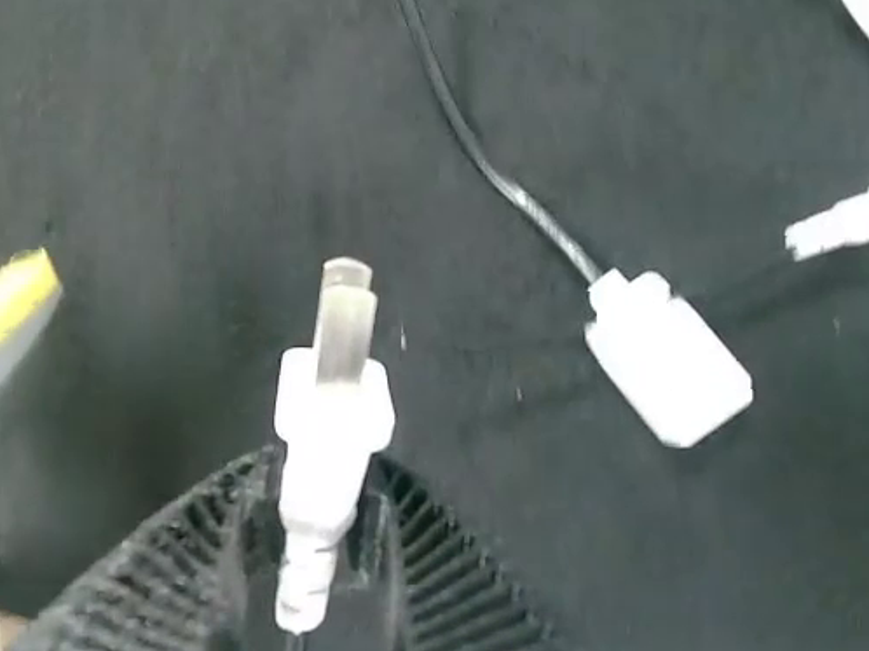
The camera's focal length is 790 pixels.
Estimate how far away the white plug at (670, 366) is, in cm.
24.8
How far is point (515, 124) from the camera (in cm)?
27.5
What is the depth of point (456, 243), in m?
0.278
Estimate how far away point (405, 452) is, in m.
0.281
